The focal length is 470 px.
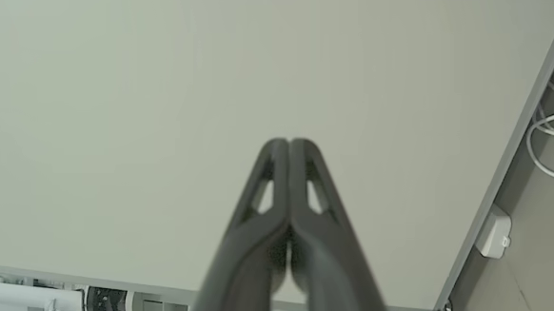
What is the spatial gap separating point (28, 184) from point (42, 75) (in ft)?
0.766

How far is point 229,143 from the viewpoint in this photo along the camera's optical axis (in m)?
0.814

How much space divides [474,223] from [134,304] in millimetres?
784

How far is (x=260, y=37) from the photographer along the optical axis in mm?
711

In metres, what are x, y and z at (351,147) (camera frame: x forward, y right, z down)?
(0.817, 0.130, -0.013)

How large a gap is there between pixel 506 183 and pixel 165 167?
0.677 meters

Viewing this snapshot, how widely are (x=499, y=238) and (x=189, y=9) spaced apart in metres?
0.725

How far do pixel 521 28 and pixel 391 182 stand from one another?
1.108 feet

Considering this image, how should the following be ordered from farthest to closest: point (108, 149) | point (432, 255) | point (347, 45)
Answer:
point (432, 255) > point (108, 149) > point (347, 45)

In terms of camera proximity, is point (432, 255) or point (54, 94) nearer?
point (54, 94)

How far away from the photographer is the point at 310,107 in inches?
30.54

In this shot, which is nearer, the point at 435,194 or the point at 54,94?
the point at 54,94

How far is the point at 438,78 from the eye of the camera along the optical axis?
2.435 ft

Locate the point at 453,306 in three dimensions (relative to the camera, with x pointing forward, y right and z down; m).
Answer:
(1.104, 0.416, 0.359)

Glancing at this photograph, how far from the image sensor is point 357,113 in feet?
2.560

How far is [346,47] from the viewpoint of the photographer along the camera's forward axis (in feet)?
2.352

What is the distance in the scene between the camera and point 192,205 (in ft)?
2.924

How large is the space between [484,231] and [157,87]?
2.279 ft

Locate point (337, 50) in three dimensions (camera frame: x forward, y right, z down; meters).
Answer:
(0.721, 0.093, -0.164)

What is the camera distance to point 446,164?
32.71 inches

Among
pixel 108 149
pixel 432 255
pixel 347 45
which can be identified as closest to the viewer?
pixel 347 45

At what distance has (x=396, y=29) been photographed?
70.0 centimetres

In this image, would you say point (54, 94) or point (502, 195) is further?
point (502, 195)
